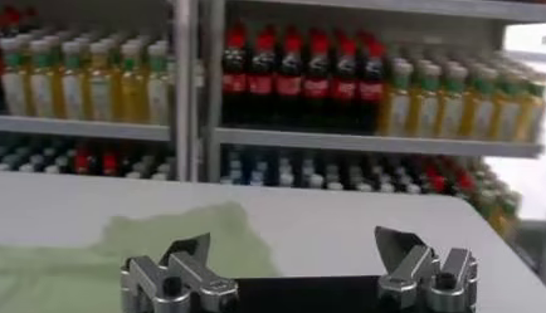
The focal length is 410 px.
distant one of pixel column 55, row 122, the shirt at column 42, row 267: Pixel column 55, row 122
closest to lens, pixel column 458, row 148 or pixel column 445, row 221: Pixel column 445, row 221
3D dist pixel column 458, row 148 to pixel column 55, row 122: 101.9 cm
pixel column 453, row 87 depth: 101.5 cm
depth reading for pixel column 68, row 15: 124.5 cm
